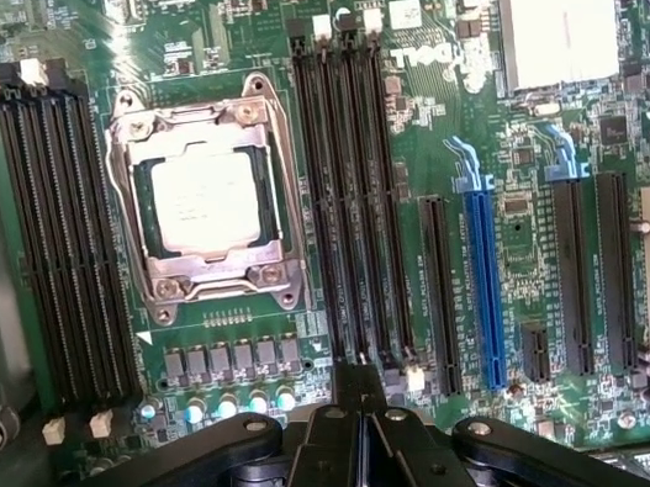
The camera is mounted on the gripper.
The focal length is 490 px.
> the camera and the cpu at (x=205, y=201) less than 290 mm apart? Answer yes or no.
yes
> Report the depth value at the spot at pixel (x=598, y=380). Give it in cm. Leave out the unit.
23.0
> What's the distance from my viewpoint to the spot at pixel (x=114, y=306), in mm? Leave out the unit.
211
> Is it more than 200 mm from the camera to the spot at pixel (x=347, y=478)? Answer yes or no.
no
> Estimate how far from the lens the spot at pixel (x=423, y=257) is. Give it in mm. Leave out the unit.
219
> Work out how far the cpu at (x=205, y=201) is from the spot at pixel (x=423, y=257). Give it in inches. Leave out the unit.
3.9
